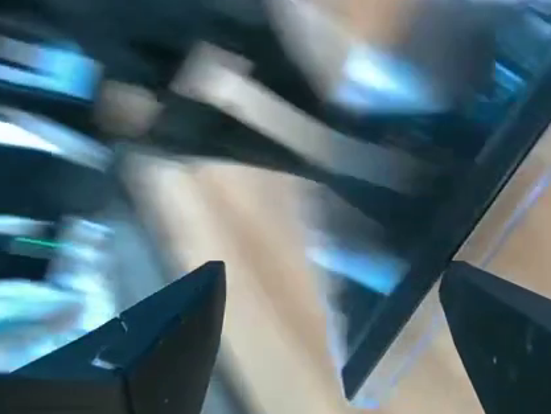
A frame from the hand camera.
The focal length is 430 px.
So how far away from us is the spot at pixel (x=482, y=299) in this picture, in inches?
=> 3.3
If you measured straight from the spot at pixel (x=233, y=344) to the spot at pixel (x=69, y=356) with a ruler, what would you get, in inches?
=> 9.8
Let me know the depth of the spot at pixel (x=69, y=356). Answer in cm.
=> 6.4
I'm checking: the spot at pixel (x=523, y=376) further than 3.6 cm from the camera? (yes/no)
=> yes
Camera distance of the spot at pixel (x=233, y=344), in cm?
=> 30.3
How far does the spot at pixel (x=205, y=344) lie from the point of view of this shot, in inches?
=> 3.5
